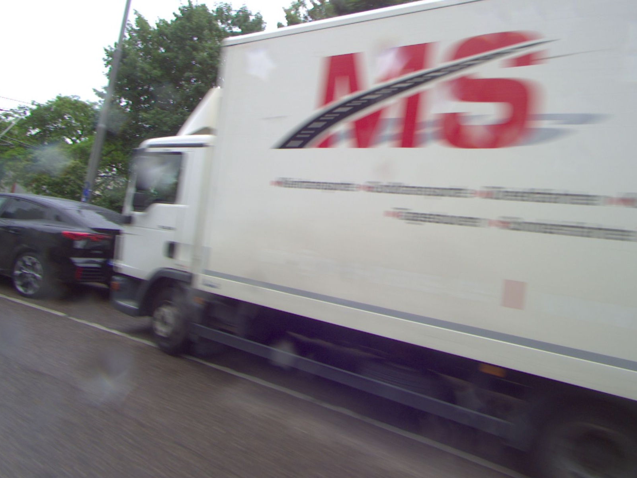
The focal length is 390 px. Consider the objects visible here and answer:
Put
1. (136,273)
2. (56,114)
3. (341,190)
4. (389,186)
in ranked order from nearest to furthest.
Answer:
(389,186) → (341,190) → (136,273) → (56,114)

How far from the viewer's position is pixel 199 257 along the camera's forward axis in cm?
446

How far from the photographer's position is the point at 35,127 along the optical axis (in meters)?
31.2

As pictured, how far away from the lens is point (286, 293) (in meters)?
3.44

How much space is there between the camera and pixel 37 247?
632 cm

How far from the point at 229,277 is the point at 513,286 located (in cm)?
253

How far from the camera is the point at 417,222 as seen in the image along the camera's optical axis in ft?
9.50

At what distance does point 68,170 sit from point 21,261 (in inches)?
926

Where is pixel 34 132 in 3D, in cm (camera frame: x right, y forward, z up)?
(-2270, 3321, 820)

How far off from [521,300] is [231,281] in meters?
2.53

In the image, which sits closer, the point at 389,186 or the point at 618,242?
the point at 618,242

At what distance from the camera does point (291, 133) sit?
3.61 meters

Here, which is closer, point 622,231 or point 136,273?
point 622,231

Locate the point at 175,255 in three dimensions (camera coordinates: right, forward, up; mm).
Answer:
(-1637, 4615, -183)

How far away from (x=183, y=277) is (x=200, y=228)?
1.78 ft

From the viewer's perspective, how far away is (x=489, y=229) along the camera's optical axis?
2.62 meters

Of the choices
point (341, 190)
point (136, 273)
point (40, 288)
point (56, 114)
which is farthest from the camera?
point (56, 114)

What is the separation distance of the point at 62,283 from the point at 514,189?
6540 mm

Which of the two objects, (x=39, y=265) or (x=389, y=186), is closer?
(x=389, y=186)

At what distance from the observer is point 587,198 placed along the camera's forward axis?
89.0 inches

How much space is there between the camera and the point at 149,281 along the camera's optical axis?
4739mm

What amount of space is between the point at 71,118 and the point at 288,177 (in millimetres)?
38251

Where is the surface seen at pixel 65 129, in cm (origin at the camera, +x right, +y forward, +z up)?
(-2003, 3276, 833)
